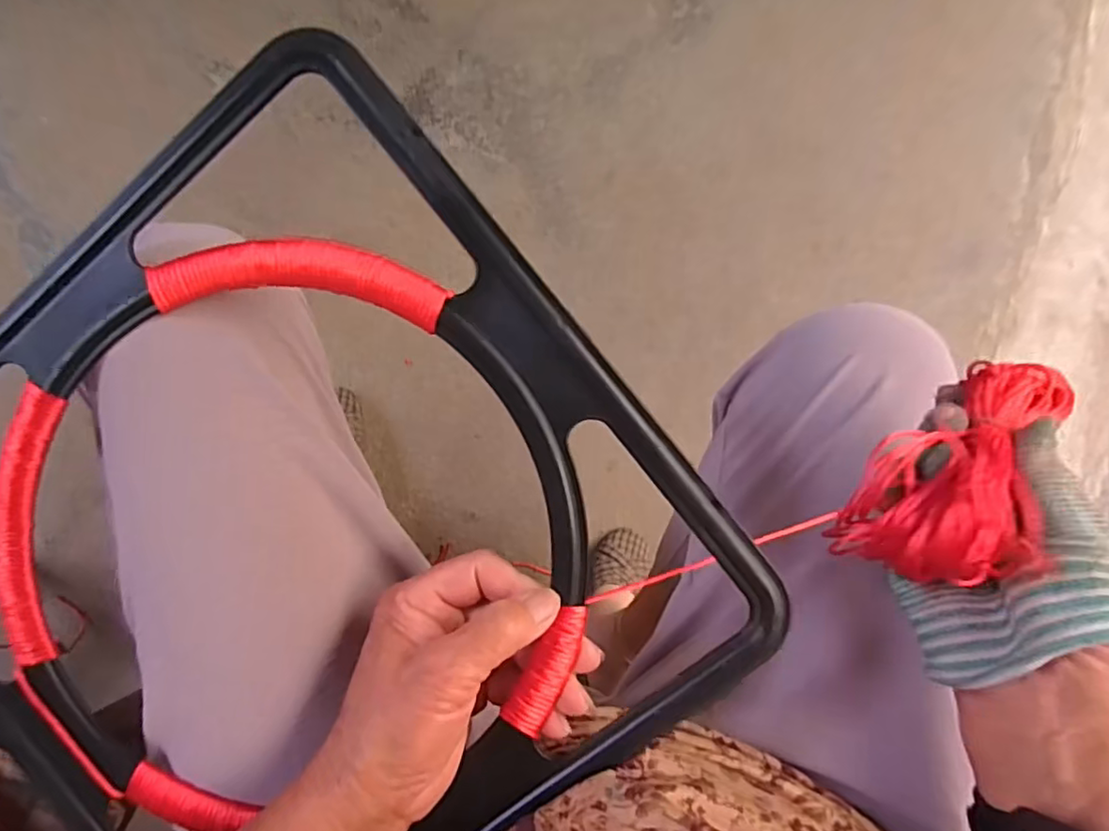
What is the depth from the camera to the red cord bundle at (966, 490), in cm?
29.7
